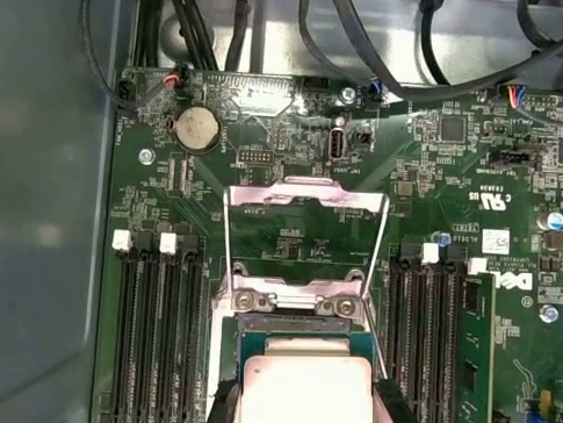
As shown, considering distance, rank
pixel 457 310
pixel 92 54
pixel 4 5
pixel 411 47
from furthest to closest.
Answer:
1. pixel 411 47
2. pixel 457 310
3. pixel 92 54
4. pixel 4 5

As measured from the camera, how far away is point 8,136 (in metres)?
0.14

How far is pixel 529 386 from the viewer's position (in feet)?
0.71

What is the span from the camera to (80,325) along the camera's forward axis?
7.85 inches

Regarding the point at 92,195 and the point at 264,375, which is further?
the point at 92,195

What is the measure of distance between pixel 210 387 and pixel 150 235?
0.07m

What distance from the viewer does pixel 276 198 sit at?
0.17 m

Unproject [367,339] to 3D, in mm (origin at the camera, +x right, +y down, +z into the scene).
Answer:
(29, 44, 158)

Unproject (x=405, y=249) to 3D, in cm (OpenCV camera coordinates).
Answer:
(5.4, 1.6, 20.0)

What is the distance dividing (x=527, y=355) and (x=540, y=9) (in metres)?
0.18

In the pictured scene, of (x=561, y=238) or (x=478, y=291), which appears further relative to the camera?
(x=561, y=238)

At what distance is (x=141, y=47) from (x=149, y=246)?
0.11m

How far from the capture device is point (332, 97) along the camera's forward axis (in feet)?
0.73

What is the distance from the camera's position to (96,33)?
7.72 inches

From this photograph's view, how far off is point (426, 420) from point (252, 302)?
96mm

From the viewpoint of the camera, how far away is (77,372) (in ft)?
0.65

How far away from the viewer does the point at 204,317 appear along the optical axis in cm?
21.3

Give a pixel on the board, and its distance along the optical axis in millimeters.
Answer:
[456, 155], 222 millimeters
